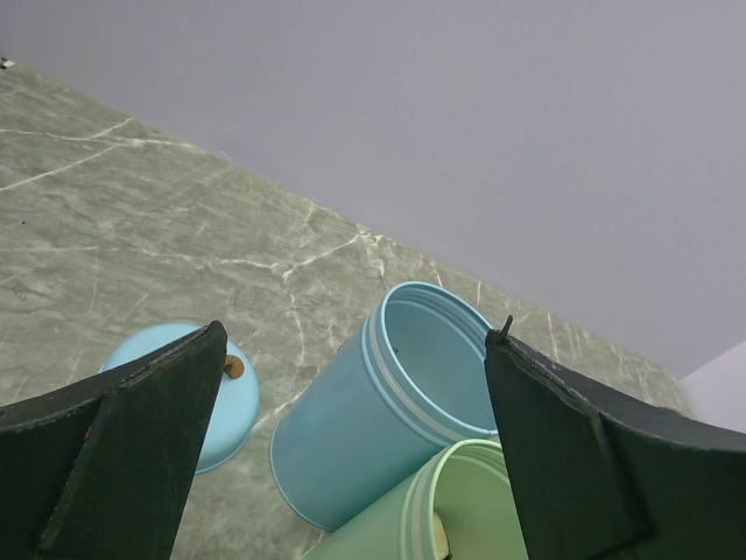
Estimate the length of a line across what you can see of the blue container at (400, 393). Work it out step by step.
Actual span: about 18.5 cm
Edge pixels: (309, 521), (481, 316)
Span in pixels = sqrt((481 - 309)^2 + (521 - 316)^2) = 268 px
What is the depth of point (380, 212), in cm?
61.6
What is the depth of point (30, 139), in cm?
41.1
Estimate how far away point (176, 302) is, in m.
0.38
